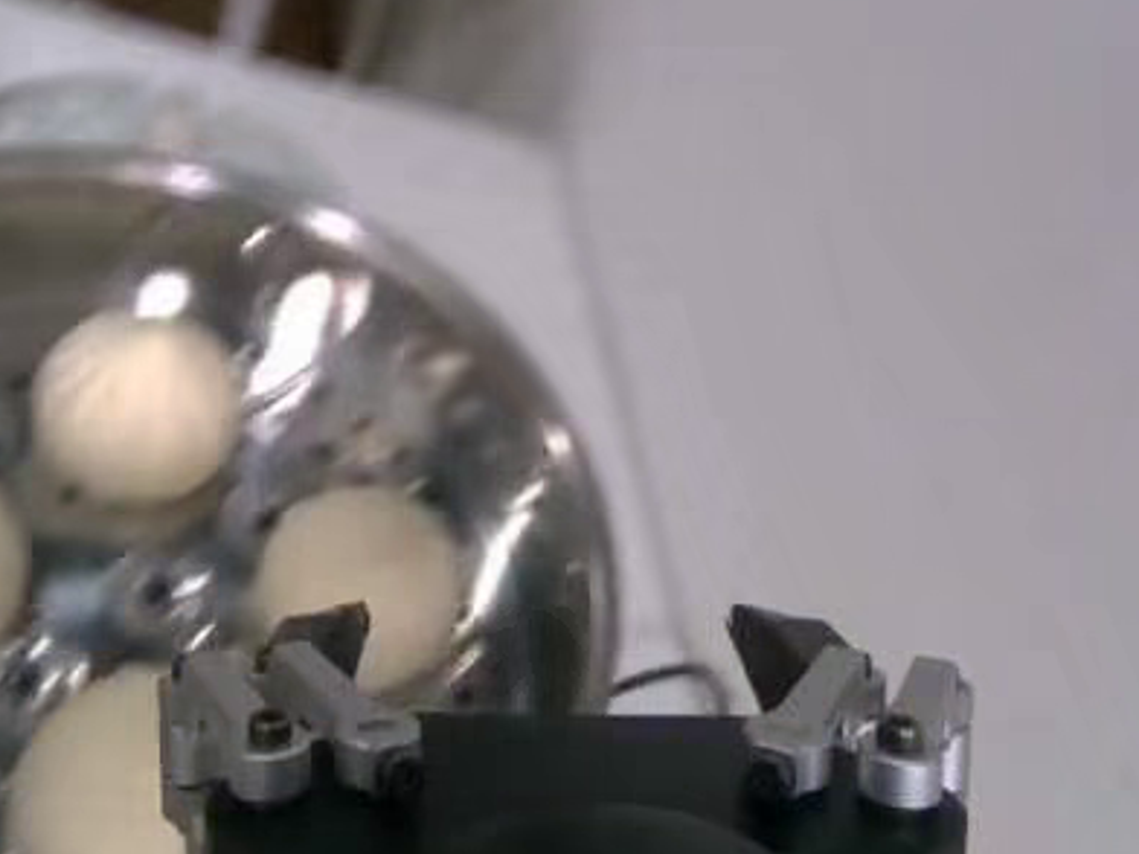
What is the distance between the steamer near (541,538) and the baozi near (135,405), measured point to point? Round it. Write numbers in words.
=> Fifteen centimetres
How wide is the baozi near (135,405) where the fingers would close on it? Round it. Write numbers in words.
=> Seven centimetres
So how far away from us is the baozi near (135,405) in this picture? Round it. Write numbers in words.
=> Thirty-four centimetres
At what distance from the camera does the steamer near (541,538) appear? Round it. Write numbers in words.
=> Thirty-five centimetres
